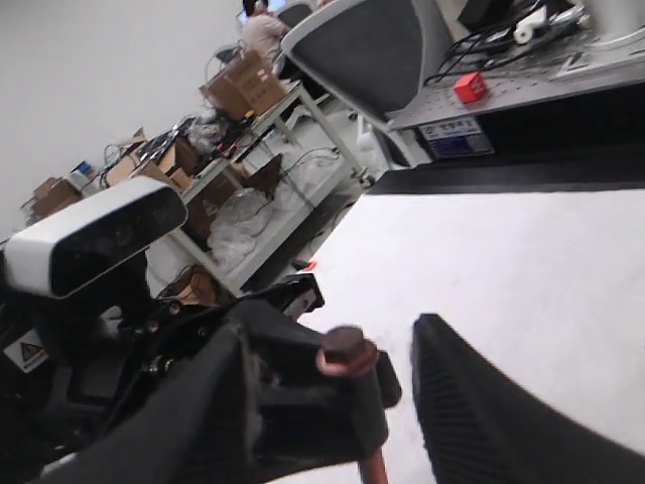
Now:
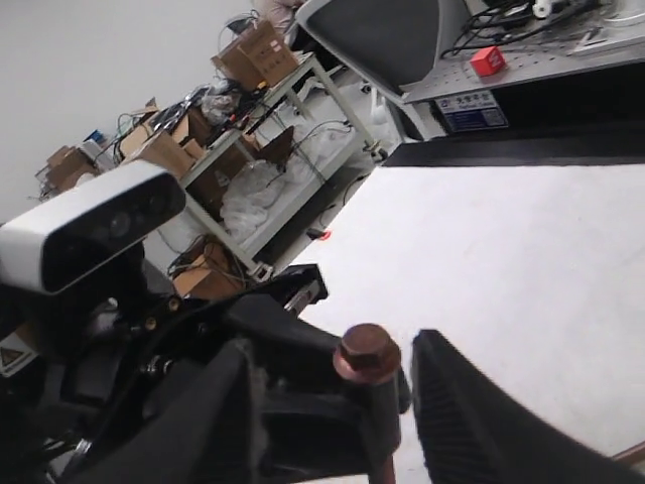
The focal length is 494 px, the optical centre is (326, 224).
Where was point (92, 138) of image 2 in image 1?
[78, 169]
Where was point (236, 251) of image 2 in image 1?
[224, 281]
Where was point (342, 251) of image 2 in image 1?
[328, 281]
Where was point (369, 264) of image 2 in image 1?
[356, 295]
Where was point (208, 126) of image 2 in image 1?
[195, 155]
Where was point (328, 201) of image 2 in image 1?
[316, 229]
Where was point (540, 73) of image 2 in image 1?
[523, 98]
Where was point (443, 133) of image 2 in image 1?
[429, 160]
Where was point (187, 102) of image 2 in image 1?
[175, 131]
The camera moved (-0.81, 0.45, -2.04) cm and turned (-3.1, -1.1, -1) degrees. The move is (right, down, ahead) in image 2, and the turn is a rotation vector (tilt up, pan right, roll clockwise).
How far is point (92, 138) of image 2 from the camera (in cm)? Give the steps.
In image 1: (78, 169)
Lens distortion: small
With the camera's turn undone = (78, 169) rotated by (3.1, 1.1, 1) degrees = (89, 138)
Parallax in x = 89 - 92 = -3 px, too small to triangulate
Depth by eye ~ 397.9 cm
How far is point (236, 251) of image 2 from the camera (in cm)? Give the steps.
In image 1: (224, 281)
Lens distortion: small
With the camera's turn undone = (224, 281) rotated by (3.1, 1.1, 1) degrees = (234, 252)
Parallax in x = 234 - 236 = -2 px, too small to triangulate
Depth by eye ~ 280.8 cm
